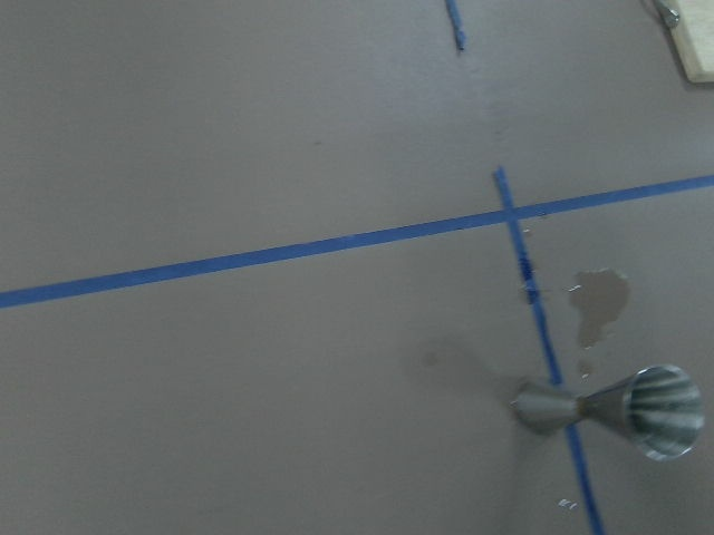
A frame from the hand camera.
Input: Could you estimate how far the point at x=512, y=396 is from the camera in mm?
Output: 383
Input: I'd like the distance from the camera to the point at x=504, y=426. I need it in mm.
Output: 376
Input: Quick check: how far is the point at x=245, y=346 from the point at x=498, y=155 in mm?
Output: 253
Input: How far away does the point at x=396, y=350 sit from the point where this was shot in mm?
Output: 371
